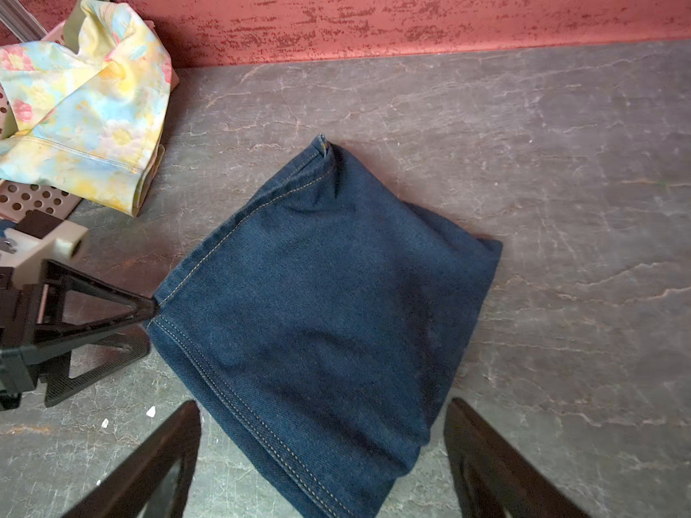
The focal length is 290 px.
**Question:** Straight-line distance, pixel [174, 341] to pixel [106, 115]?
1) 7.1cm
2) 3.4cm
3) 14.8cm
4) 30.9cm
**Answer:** 4

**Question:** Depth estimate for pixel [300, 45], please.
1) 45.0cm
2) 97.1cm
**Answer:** 1

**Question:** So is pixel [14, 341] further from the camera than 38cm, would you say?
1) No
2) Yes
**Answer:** 1

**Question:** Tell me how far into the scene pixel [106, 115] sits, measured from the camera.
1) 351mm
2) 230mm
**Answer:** 1

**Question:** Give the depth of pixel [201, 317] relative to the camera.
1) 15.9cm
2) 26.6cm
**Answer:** 2

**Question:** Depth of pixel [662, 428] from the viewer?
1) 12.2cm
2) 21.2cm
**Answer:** 2

